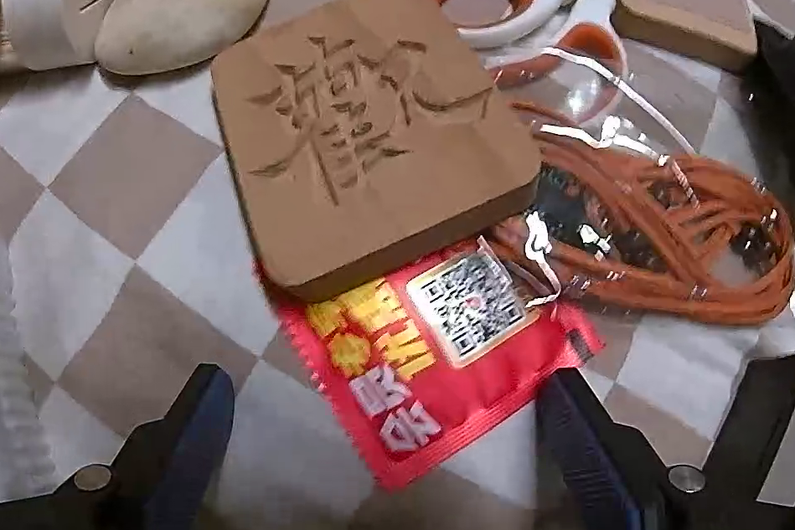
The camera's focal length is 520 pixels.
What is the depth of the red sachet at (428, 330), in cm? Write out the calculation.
True span ≈ 5.1 cm
Endpoints: (326, 396), (511, 278)
Apparent span = √((511 - 326)² + (396 - 278)²) = 219 px
Depth = focal length · true span / apparent span = 520 · 5.1 / 219 = 12.1 cm
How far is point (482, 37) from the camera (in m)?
0.14
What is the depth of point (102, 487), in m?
0.07
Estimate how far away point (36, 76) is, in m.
0.13
